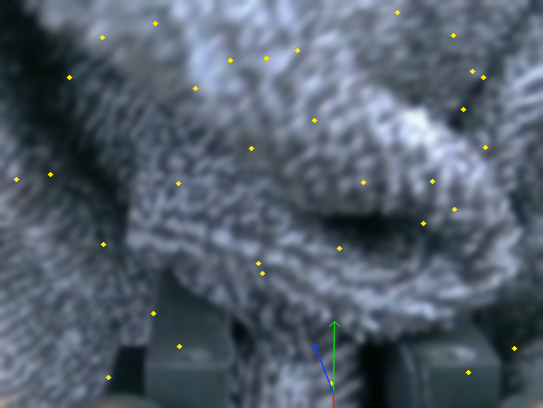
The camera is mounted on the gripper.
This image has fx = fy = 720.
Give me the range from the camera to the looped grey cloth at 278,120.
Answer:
~2.9 inches
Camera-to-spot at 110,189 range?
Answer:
~3.6 inches
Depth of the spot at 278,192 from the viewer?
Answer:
~3.1 inches
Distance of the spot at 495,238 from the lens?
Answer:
~3.2 inches
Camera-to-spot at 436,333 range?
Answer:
~3.1 inches
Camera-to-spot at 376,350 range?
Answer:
~3.3 inches
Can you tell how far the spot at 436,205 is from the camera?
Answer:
~3.0 inches
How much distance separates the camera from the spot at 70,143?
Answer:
~3.5 inches
